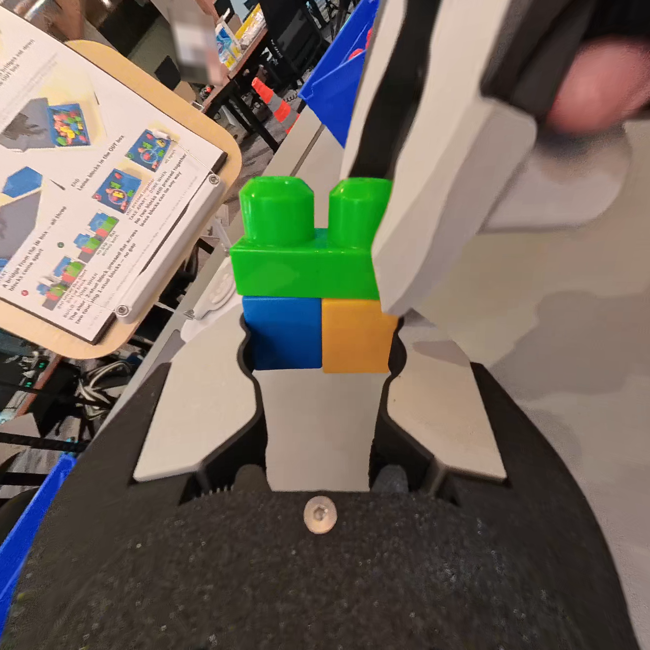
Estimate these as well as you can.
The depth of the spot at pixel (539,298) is 7 in.
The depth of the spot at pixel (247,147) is 161 in.
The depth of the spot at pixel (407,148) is 3 in.
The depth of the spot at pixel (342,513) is 2 in.
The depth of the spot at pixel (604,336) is 6 in.
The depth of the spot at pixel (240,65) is 80 in.
